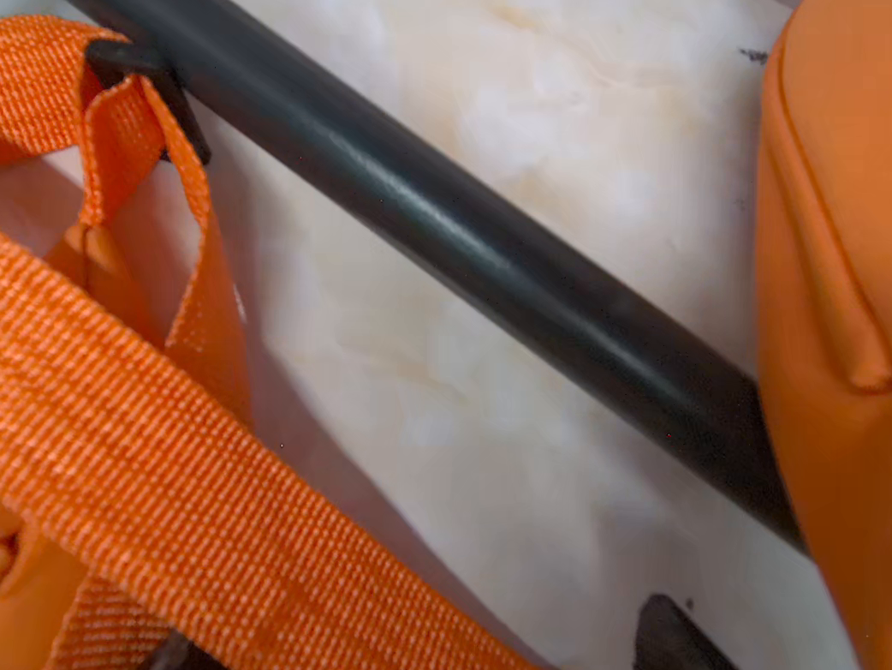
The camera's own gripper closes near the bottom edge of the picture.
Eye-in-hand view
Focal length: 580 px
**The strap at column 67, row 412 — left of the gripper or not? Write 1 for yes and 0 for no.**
1

